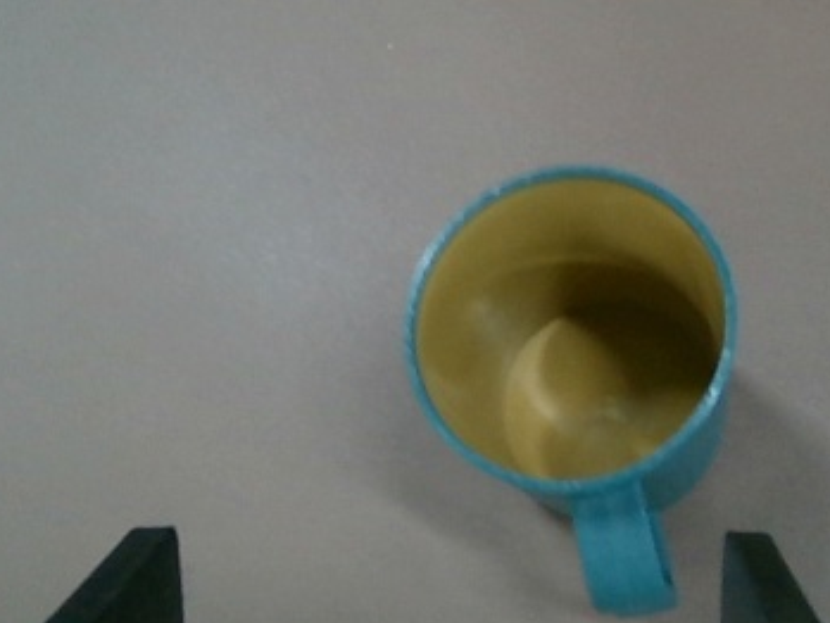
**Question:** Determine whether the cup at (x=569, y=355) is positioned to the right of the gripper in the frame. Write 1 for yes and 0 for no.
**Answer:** 1

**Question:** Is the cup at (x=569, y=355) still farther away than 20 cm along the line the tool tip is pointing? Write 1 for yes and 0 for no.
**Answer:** 0

